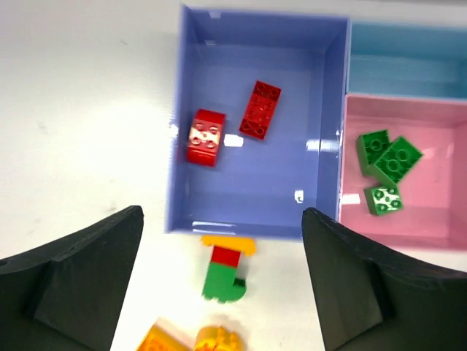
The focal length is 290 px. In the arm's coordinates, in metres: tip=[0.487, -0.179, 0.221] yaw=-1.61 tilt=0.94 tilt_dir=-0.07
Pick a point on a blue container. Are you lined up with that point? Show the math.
Blue container: at (247, 183)
Spot straight below the gripper: (220, 202)
Offset right in the image ≈ 0.032 m
Offset up in the image ≈ 0.022 m
Image right, in the arm's axes = (cos(yaw), sin(yaw)) = (cos(-1.61), sin(-1.61)) = (-0.039, -0.999)
Image up, in the arm's axes = (-sin(yaw), cos(yaw)) = (0.999, -0.039)
Move = offset right × image right + offset up × image up = 0.032 × (-0.039, -0.999) + 0.022 × (0.999, -0.039) = (0.021, -0.033) m
New position = tip + move = (0.487, -0.179) + (0.021, -0.033) = (0.508, -0.212) m
Length of the move = √(0.021² + (-0.033)²) = 0.039 m
Lined up (within 0.02 m)? 0.039 ≥ 0.02, so no
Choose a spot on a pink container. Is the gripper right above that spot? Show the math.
Pink container: at (430, 212)
Spot straight below the gripper: (220, 202)
Offset right in the image ≈ 0.256 m
Offset up in the image ≈ -0.011 m
Image right, in the arm's axes = (cos(yaw), sin(yaw)) = (cos(-1.61), sin(-1.61)) = (-0.039, -0.999)
Image up, in the arm's axes = (-sin(yaw), cos(yaw)) = (0.999, -0.039)
Move = offset right × image right + offset up × image up = 0.256 × (-0.039, -0.999) + (-0.011) × (0.999, -0.039) = (-0.021, -0.255) m
New position = tip + move = (0.487, -0.179) + (-0.021, -0.255) = (0.466, -0.434) m
Length of the move = √((-0.021)² + (-0.255)²) = 0.256 m
Lined up (within 0.02 m)? 0.256 ≥ 0.02, so no
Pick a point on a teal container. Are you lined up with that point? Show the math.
Teal container: at (408, 58)
Spot straight below the gripper: (220, 202)
Offset right in the image ≈ 0.225 m
Offset up in the image ≈ 0.174 m
Image right, in the arm's axes = (cos(yaw), sin(yaw)) = (cos(-1.61), sin(-1.61)) = (-0.039, -0.999)
Image up, in the arm's axes = (-sin(yaw), cos(yaw)) = (0.999, -0.039)
Move = offset right × image right + offset up × image up = 0.225 × (-0.039, -0.999) + 0.174 × (0.999, -0.039) = (0.165, -0.232) m
New position = tip + move = (0.487, -0.179) + (0.165, -0.232) = (0.652, -0.411) m
Length of the move = √(0.165² + (-0.232)²) = 0.285 m
Lined up (within 0.02 m)? 0.285 ≥ 0.02, so no
